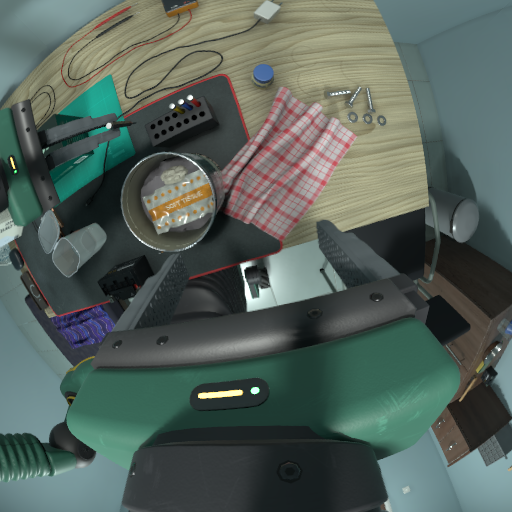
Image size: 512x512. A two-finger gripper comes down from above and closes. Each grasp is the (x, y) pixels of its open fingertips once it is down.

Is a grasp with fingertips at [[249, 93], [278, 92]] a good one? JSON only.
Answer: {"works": false, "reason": "slips"}

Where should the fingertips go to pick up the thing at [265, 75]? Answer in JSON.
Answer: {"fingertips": [[245, 76], [278, 81]]}

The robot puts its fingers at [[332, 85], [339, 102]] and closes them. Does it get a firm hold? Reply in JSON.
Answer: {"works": true}

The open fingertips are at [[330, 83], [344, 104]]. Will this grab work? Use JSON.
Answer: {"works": false, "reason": "blocked"}

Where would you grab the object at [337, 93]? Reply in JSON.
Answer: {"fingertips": [[335, 85], [339, 101]]}

